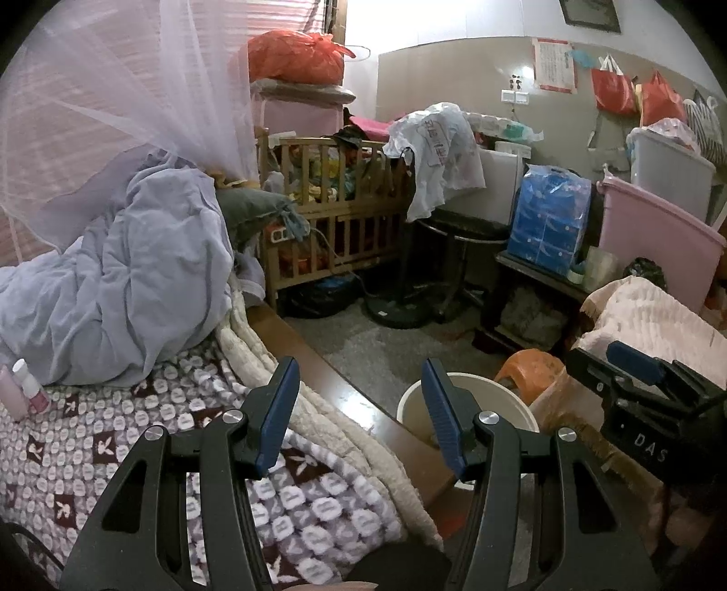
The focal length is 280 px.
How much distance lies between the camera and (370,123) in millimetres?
1423

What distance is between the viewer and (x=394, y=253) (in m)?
1.485

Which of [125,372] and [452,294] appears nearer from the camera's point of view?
[125,372]

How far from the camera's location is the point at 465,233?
1.097 m

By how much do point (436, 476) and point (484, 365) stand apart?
36.09 inches

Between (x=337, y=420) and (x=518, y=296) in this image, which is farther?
(x=518, y=296)

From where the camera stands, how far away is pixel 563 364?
84.3 cm

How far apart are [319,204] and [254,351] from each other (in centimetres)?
85.6

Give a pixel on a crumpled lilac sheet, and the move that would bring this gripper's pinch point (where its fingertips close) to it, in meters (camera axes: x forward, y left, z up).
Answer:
(136, 282), offset (0.194, 0.337, 0.057)

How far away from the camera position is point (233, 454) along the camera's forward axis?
66 millimetres

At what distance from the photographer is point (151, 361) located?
0.334 meters

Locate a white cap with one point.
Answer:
(27,387)

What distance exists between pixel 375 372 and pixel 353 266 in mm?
546

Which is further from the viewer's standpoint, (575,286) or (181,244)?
(575,286)

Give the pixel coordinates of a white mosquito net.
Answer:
(113, 91)

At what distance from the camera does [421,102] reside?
5.055 feet

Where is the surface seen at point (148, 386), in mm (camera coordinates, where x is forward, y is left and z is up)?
(333, 332, -140)

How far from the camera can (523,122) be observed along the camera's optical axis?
1.110m

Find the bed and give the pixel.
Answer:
[132, 434]

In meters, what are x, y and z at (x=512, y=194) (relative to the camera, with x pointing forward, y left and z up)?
(1.032, -0.665, 0.446)

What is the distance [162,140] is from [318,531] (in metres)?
0.624
